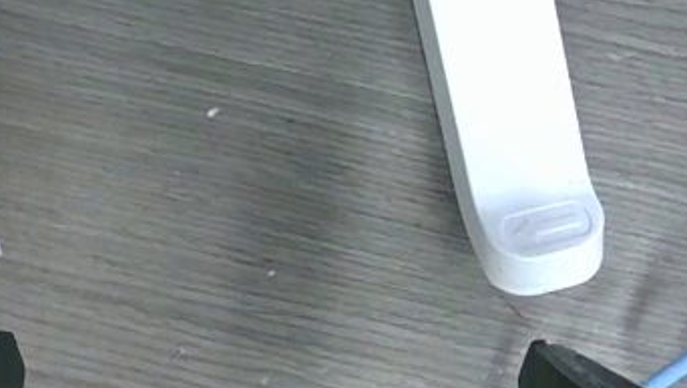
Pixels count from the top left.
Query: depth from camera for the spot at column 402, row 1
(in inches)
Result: roughly 9.1 in
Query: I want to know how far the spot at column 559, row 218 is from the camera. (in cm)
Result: roughly 21.0 cm
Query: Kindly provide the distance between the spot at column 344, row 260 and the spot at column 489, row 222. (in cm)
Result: roughly 4.4 cm
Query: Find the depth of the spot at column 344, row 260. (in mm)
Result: roughly 236 mm
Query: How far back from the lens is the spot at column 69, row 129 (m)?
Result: roughly 0.231 m
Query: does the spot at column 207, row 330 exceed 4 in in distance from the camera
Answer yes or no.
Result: yes
